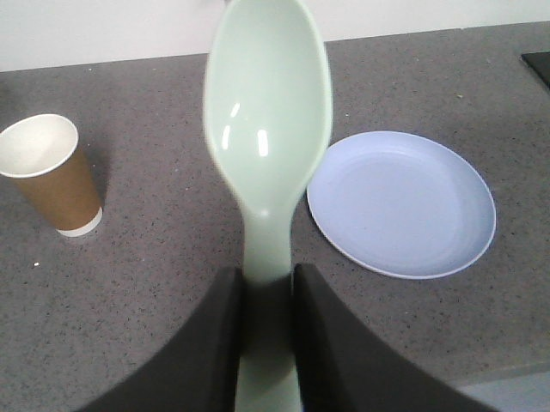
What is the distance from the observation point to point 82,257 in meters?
0.50

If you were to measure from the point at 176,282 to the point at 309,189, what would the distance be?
0.19 metres

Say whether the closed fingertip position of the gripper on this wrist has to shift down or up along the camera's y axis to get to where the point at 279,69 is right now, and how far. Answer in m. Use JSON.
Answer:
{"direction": "up", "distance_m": 0.072}

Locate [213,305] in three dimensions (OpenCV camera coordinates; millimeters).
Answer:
(-11, 26, 96)

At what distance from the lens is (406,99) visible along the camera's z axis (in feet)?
2.20

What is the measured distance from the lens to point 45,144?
1.575ft

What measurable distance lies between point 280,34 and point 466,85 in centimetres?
65.2

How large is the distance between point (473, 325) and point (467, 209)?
0.471 ft

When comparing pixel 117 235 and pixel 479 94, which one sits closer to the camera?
pixel 117 235

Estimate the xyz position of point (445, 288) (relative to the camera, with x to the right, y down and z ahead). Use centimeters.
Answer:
(18.6, 10.2, 43.9)

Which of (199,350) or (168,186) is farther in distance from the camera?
(168,186)

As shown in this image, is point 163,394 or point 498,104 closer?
point 163,394

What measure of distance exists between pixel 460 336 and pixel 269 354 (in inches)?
15.01

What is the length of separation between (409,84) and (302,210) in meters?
0.34

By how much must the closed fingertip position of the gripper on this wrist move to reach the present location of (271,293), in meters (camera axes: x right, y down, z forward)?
(0.002, 0.000, 0.004)

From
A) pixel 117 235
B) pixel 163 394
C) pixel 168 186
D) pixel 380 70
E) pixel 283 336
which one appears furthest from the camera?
pixel 380 70

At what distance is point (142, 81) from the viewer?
71.0cm

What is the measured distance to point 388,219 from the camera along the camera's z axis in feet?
1.63

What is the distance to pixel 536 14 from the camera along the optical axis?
80.2cm

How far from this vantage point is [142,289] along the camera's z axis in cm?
47.4

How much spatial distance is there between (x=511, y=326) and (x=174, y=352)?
471 millimetres

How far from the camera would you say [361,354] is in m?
0.07

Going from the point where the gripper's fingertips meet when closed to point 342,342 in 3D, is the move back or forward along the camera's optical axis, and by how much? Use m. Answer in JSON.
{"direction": "back", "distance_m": 0.042}

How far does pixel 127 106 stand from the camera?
67.0 centimetres

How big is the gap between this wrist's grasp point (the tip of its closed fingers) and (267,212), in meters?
0.04

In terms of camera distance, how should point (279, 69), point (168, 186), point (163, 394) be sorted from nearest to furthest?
point (163, 394), point (279, 69), point (168, 186)

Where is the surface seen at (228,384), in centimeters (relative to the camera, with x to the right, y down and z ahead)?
(-0.6, 3.4, 7.4)
